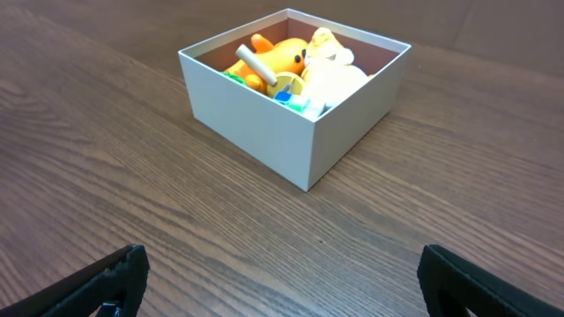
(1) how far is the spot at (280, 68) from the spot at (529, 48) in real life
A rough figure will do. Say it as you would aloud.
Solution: Forty-two centimetres
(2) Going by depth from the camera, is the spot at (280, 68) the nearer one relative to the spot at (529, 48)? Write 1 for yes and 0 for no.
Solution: 1
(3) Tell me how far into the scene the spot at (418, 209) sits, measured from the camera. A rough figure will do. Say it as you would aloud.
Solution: Twenty-eight centimetres
